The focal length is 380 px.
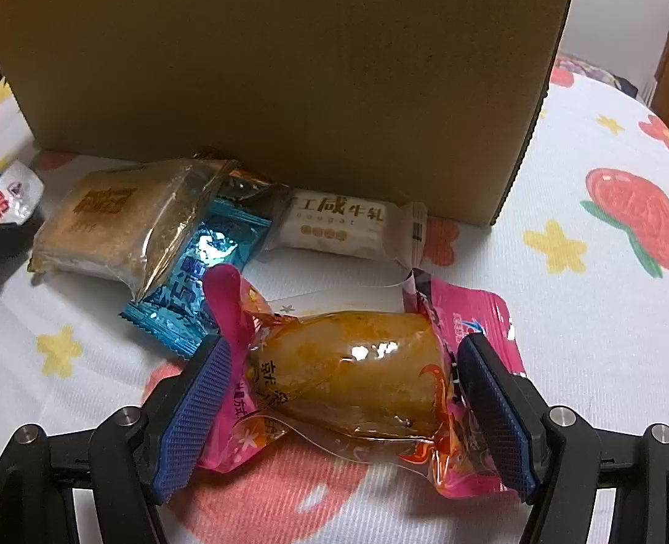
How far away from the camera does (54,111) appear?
0.549 ft

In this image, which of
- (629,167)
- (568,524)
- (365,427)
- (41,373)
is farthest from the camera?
(629,167)

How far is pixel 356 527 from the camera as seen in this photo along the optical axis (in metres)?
0.092

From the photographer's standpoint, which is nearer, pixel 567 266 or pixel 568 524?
pixel 568 524

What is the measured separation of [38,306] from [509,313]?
19.7 centimetres

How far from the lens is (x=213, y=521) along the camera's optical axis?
93 mm

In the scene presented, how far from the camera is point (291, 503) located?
97 millimetres

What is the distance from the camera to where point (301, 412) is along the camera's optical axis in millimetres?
99

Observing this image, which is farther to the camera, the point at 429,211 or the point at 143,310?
the point at 429,211

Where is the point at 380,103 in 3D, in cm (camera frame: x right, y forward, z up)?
(1.5, 11.8, 5.7)

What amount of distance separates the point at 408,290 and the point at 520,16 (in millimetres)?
93

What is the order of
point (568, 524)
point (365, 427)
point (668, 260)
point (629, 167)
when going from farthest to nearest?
point (629, 167) → point (668, 260) → point (365, 427) → point (568, 524)

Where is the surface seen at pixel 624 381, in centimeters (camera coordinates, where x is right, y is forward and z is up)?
(11.0, 11.0, -4.5)

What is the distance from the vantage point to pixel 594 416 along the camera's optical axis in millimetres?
105

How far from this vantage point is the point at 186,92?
0.135m

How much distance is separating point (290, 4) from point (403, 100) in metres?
0.049

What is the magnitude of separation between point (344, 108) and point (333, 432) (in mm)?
107

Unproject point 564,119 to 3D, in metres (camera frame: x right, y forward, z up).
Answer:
(0.159, 0.211, 0.103)

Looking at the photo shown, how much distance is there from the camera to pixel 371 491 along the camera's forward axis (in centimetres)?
9.9

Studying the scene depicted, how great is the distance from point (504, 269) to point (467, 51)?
0.087 meters

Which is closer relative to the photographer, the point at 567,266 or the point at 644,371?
the point at 644,371

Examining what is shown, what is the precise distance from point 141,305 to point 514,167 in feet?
0.472

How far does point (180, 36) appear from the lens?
0.369 ft
